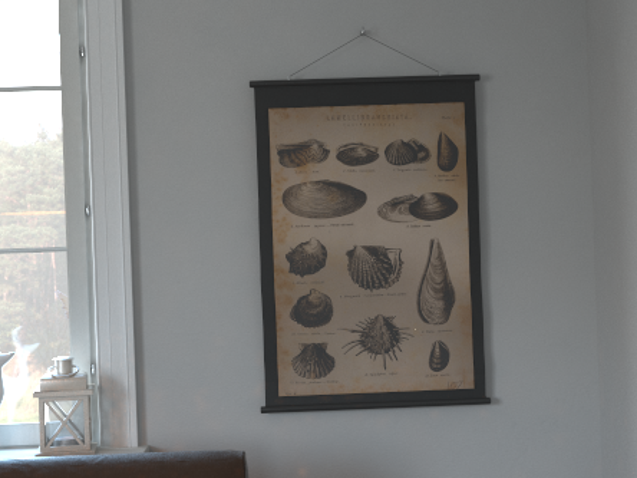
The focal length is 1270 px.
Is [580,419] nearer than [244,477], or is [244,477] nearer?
[244,477]

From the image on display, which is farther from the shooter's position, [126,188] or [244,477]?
[126,188]

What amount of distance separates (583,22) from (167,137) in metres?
1.50

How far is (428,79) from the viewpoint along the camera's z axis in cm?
436

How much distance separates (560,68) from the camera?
442 centimetres

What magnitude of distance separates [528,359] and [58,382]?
63.1 inches

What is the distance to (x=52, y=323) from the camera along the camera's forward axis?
4415 mm

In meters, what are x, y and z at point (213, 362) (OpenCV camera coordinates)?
(-0.36, 0.42, 4.38)

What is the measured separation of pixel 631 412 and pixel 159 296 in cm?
162

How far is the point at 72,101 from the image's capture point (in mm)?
4417

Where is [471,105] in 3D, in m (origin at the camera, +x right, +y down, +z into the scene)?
(0.53, -0.46, 4.37)

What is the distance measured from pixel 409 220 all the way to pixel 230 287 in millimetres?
659

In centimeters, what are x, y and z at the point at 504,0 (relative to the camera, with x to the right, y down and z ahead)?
(65, -83, 442)

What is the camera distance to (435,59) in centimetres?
441

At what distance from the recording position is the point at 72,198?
174 inches

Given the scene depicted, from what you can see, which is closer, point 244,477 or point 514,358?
point 244,477

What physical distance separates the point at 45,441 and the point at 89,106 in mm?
1137

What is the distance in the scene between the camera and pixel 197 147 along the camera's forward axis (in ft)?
14.4

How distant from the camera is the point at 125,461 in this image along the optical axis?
150 inches

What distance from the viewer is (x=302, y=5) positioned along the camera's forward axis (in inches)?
173

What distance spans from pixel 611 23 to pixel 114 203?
176 centimetres
